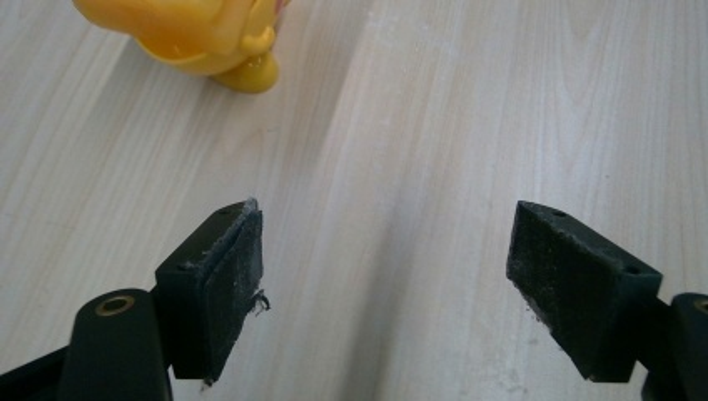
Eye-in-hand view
greater camera distance (the spot at pixel (645, 341), the spot at pixel (498, 226)) = The spot at pixel (498, 226)
depth to the spot at pixel (672, 76) = 19.9 centimetres
the spot at pixel (211, 229)/the spot at pixel (665, 161) farther from lens = The spot at pixel (665, 161)
